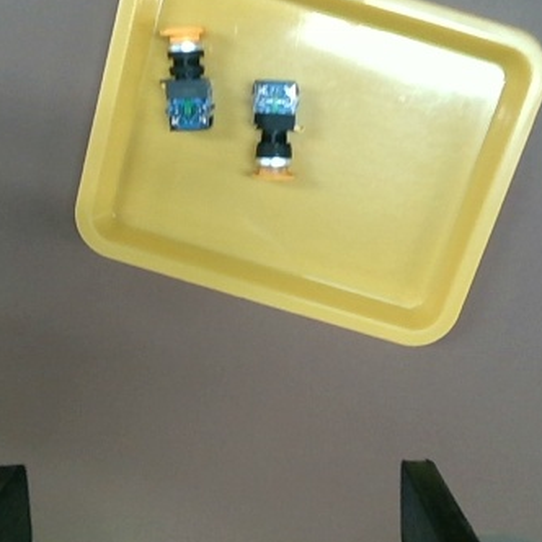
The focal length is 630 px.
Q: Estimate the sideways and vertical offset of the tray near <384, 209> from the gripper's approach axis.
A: You'd move 122 millimeters right and 44 millimeters up.
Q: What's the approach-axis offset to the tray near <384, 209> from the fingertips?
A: Still 378 millimeters.
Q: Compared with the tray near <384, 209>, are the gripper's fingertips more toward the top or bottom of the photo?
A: The gripper's fingertips are nearer the bottom of the photo than the tray near <384, 209>.
